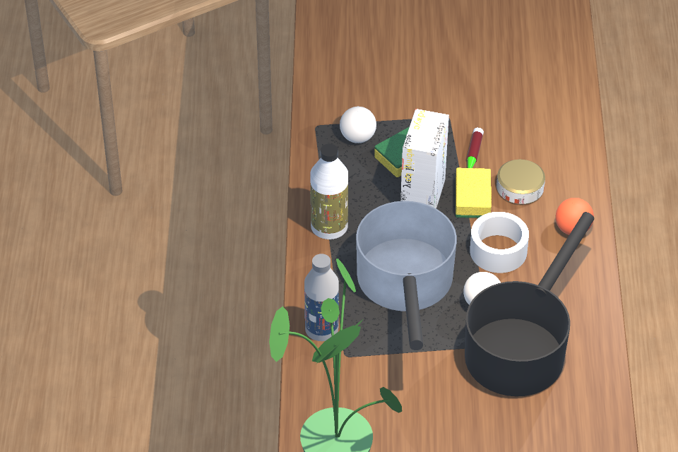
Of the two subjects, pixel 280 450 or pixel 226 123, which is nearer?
pixel 280 450

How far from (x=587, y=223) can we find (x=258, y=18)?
1.196 meters

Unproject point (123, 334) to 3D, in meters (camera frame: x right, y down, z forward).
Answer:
(-0.447, 0.225, 4.238)

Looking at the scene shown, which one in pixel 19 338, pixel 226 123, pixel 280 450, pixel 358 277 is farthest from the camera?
pixel 226 123

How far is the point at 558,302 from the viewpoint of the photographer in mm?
3356

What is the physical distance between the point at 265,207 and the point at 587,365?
127.0 cm

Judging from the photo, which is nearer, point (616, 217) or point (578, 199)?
point (578, 199)

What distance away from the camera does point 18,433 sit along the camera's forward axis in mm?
4064

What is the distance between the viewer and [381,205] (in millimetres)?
3494

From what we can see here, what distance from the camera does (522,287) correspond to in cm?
338.5

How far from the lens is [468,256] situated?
354.3cm

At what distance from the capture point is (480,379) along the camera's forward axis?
3.345m

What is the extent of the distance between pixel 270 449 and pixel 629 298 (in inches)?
33.36

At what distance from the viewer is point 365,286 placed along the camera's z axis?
346.7cm

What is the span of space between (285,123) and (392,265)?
1195 millimetres

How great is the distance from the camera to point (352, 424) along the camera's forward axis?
3173mm

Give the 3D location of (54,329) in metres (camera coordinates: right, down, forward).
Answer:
(-0.593, 0.215, 4.246)

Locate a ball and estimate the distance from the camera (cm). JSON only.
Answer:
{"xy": [571, 213], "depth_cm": 353.1}
